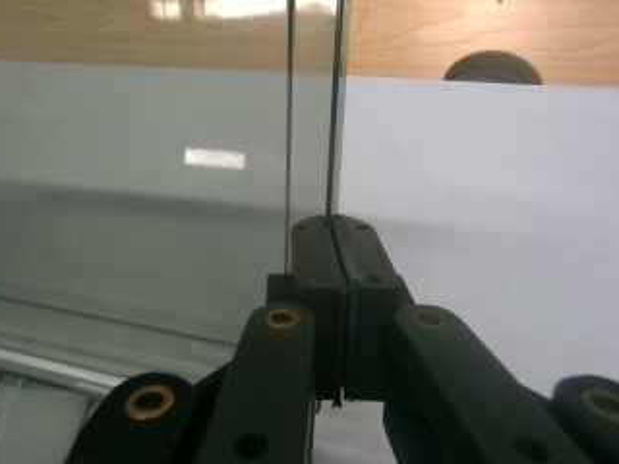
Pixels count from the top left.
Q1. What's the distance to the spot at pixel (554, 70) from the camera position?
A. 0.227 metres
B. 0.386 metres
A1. A

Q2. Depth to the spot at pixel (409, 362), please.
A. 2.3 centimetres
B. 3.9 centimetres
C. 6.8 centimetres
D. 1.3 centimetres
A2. C

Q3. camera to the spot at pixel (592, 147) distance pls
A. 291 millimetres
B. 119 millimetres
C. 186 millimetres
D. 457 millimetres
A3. C

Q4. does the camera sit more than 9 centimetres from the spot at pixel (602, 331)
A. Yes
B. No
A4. A

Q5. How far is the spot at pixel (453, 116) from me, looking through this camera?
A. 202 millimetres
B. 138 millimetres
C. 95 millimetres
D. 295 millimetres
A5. A

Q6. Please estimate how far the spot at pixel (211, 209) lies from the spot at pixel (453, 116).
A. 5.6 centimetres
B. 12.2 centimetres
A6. B

